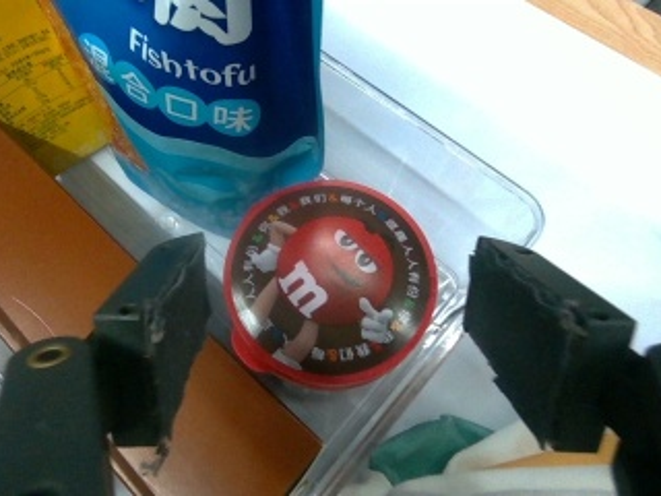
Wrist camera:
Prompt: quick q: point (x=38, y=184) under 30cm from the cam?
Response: Yes.

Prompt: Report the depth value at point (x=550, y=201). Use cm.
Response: 24.5cm.

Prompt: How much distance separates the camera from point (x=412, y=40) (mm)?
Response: 281mm.

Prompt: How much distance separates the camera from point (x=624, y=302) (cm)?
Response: 22.7cm.

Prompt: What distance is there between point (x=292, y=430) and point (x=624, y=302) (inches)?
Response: 7.1in.

